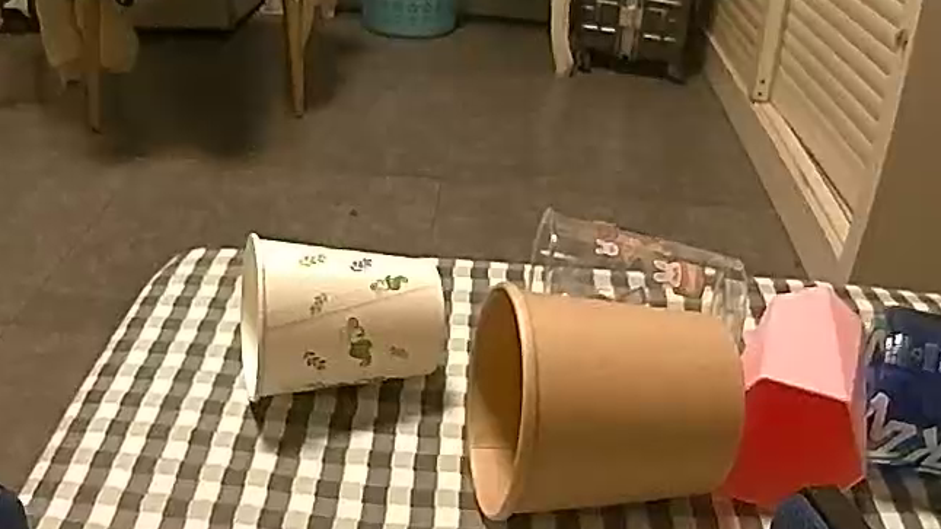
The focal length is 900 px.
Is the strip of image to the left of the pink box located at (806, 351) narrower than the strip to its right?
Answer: No
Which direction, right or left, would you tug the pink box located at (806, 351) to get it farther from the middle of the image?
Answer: Right
